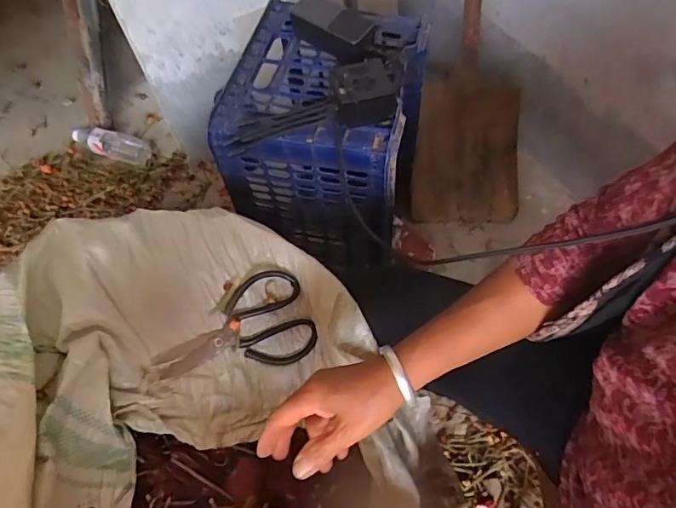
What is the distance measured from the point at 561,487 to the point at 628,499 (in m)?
0.202

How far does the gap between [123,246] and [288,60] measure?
39.8 cm

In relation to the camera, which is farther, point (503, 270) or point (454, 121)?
point (454, 121)

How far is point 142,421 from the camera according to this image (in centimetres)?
56.4

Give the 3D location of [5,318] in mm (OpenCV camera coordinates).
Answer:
(-378, 73, 553)

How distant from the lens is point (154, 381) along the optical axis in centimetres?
59.5

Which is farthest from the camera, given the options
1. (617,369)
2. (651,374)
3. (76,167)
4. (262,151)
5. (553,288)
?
(76,167)

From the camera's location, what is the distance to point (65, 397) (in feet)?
1.655

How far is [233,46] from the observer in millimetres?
1086

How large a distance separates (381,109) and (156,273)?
363mm

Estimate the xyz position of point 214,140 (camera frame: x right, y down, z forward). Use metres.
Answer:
(-0.181, -0.167, 0.717)

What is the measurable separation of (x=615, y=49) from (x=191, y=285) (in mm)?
849

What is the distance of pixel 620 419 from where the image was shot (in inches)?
13.46

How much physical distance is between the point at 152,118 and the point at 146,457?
3.457 ft

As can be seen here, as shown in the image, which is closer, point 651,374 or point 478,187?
point 651,374

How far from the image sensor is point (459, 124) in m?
1.100

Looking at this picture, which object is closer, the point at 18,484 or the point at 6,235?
the point at 18,484

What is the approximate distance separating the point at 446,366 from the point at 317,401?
118 mm

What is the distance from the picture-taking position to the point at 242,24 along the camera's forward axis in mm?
1065

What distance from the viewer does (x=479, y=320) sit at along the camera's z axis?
0.423 metres

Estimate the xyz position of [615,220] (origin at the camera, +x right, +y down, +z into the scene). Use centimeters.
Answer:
(20.9, -2.5, 36.5)

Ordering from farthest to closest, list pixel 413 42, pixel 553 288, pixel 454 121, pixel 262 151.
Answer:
pixel 454 121
pixel 413 42
pixel 262 151
pixel 553 288

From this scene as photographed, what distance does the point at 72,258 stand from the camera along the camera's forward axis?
580mm
